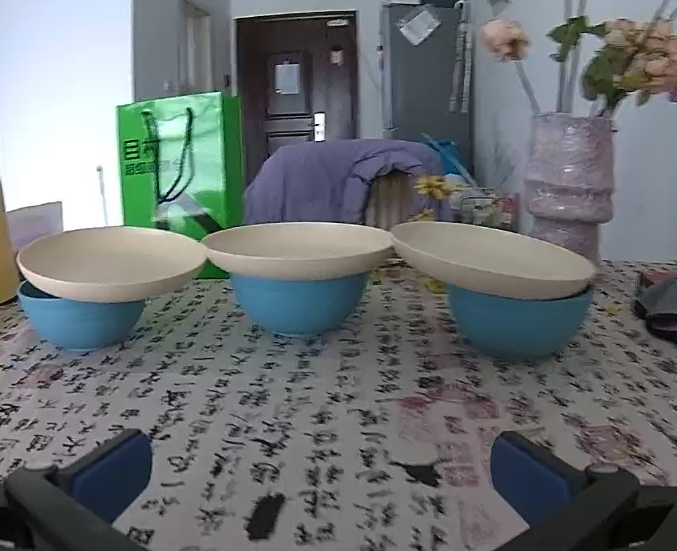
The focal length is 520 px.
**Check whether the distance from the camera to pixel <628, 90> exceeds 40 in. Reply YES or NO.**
NO

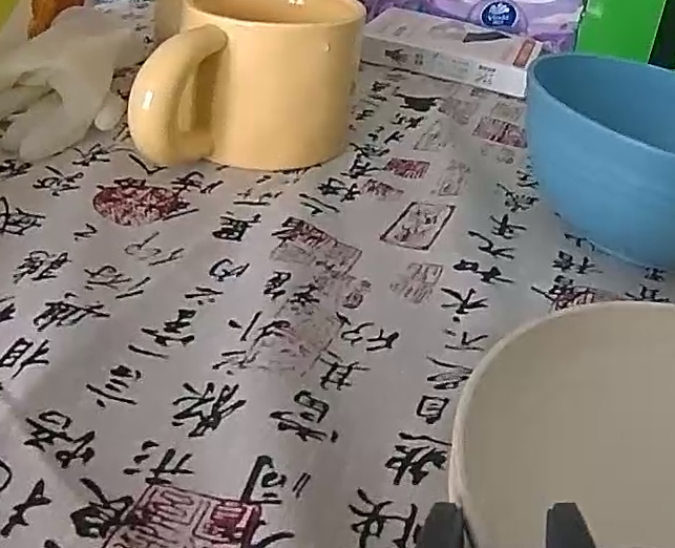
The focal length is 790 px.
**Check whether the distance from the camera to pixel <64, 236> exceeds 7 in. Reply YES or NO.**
YES

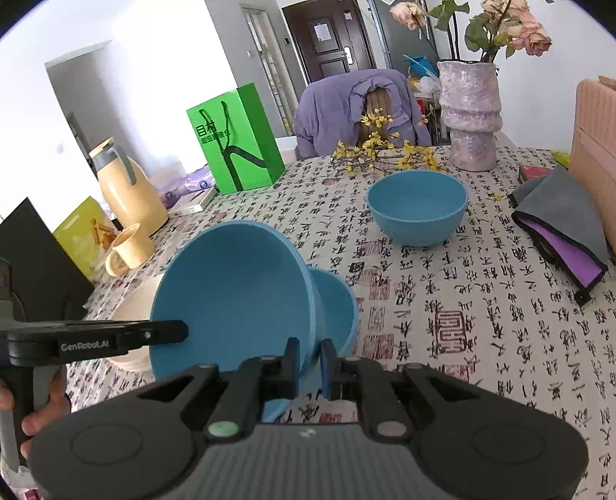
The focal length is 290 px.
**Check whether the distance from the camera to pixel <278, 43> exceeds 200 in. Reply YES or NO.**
NO

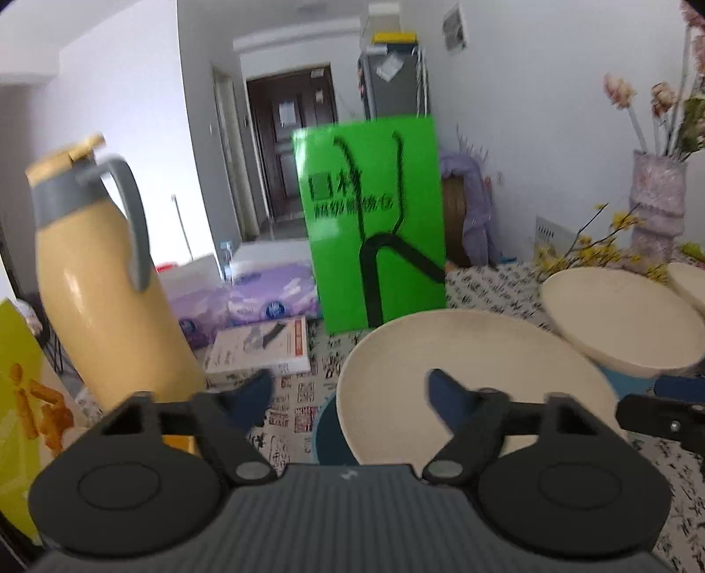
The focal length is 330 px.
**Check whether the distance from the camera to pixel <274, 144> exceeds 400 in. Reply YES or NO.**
NO

